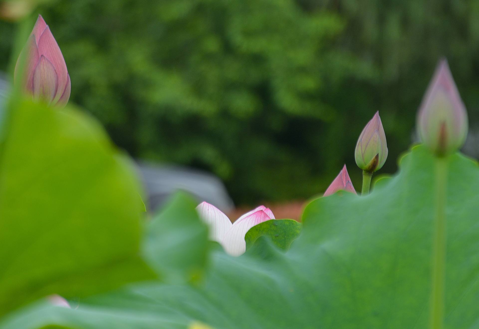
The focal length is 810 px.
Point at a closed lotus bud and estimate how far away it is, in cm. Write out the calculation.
Pixel: (442, 114)
Endpoints: (442, 59), (443, 154)
Span in pixels = √((443 - 442)² + (154 - 59)²) = 95 px
True span ≈ 9.4 cm
Distance from the camera = focal length · true span / span in pixels = 810 · 9.4 / 95 = 80.1 cm
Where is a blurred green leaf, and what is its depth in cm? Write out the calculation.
Pixel: (177, 241)
Endpoints: (176, 281), (178, 193)
Span in pixels = √((178 - 176)² + (281 - 193)²) = 88 px
True span ≈ 8.2 cm
Distance from the camera = focal length · true span / span in pixels = 810 · 8.2 / 88 = 75.5 cm
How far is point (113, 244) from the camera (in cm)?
73.6
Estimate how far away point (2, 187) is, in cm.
72.5
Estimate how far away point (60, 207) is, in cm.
73.0
